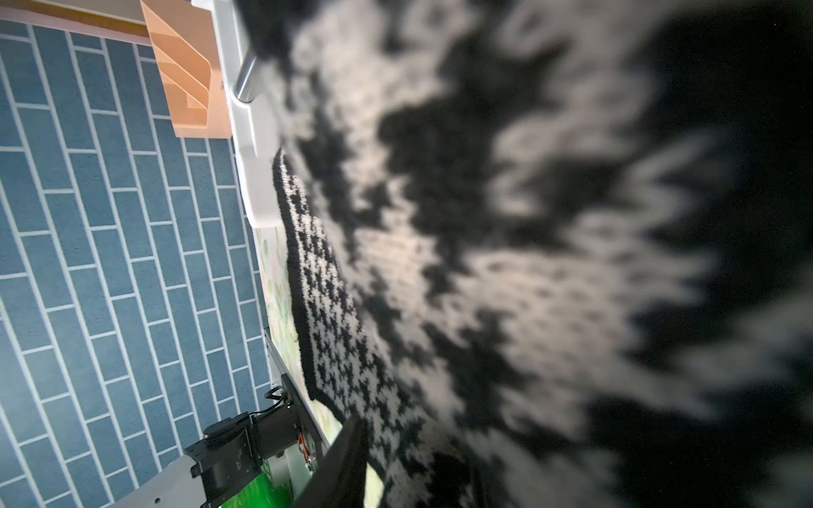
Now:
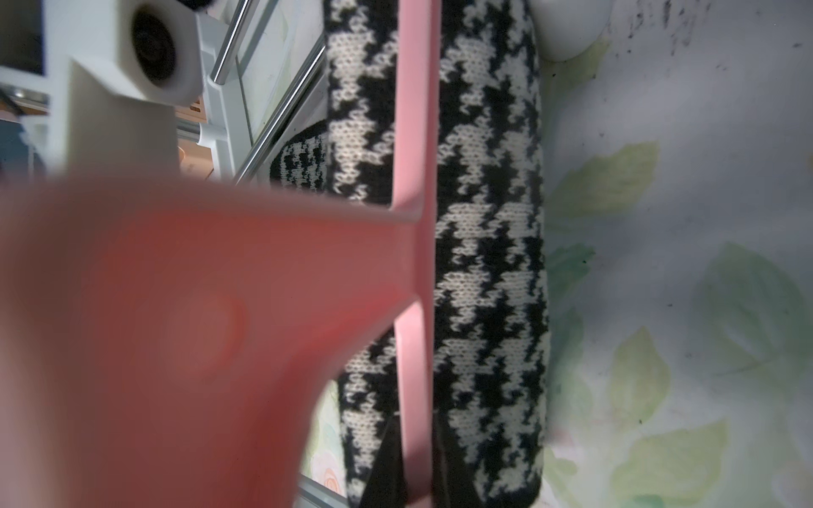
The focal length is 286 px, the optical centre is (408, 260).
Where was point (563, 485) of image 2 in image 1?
out of view
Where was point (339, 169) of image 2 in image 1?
moved
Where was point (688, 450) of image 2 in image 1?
out of view
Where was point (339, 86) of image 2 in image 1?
moved
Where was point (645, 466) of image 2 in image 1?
out of view
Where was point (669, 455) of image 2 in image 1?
out of view
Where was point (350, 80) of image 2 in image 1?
moved
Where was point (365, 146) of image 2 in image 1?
moved
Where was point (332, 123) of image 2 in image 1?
moved
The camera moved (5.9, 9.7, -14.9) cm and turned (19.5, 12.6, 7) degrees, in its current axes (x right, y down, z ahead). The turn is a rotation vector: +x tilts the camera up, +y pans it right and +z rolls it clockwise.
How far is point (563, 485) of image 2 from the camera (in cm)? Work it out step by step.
Same point in image 1: out of view, so can't triangulate
Depth ≈ 15.3 cm
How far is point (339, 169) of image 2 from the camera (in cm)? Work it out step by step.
Same point in image 1: it moved, so can't triangulate
Depth ≈ 9.5 cm
